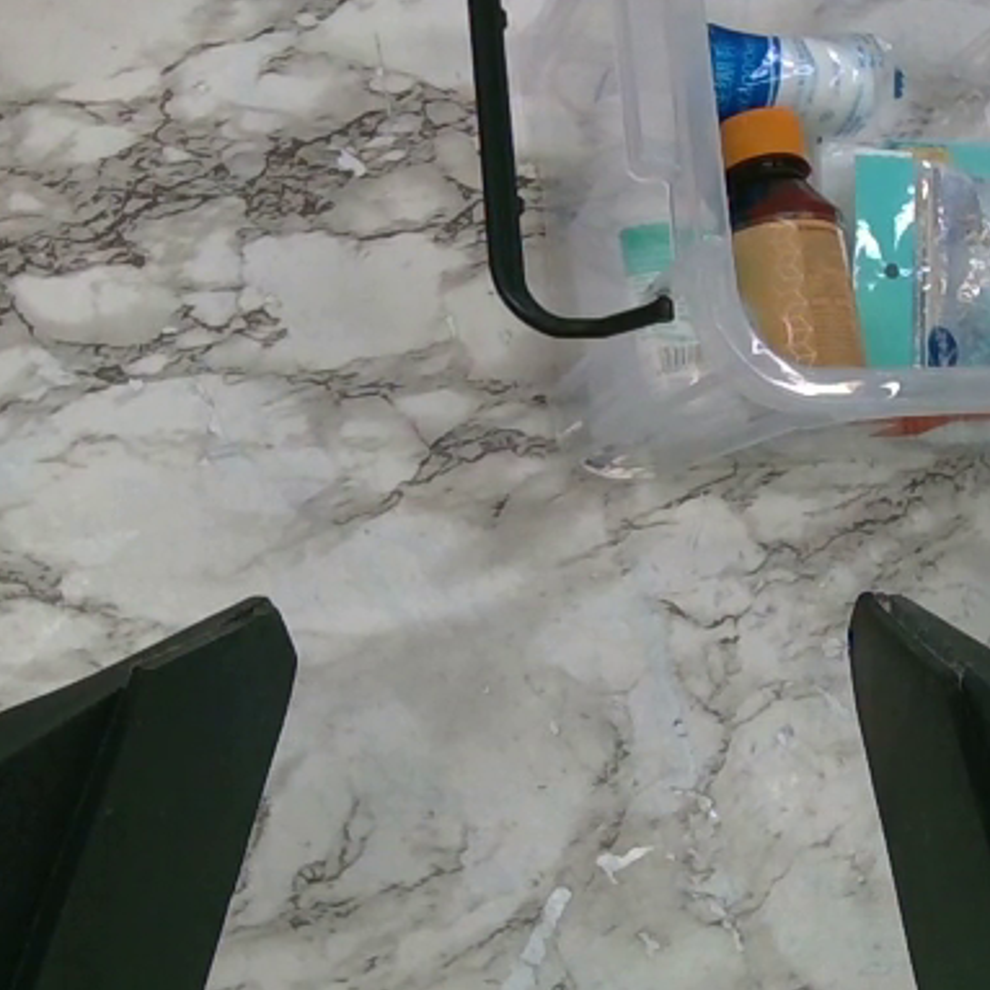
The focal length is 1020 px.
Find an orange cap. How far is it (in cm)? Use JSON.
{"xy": [766, 130], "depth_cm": 31.7}
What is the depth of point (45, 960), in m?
0.085
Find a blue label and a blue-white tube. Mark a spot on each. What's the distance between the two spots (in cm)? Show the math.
Blue label: pixel (743, 58), depth ≈ 31.6 cm
Blue-white tube: pixel (833, 78), depth ≈ 33.1 cm
Difference in the image plane ≈ 3.2 cm
Depth difference = 33.1 − 31.6 = 1.5 cm
Straight-line distance = √(difference in the image plane² + depth difference²) = √(3.2² + 1.5²) = 3.5 cm
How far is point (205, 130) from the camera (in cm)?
29.0
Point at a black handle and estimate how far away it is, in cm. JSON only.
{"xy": [495, 127], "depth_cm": 23.3}
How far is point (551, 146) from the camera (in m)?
0.326
